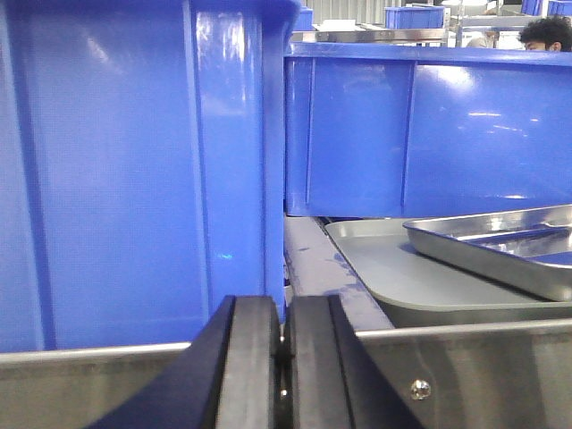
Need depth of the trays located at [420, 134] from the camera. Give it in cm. 46.1
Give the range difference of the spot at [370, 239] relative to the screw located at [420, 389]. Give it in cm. 24.0
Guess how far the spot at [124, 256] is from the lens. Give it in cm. 19.1
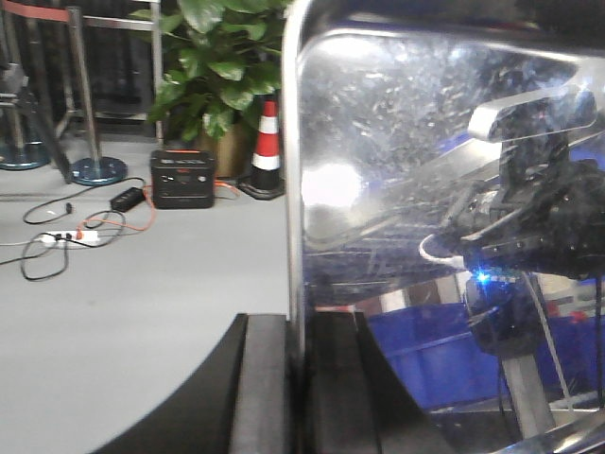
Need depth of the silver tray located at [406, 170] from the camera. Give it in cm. 14.7
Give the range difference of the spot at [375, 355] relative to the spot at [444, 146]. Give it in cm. -6.1
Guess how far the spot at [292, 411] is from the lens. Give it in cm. 8.7
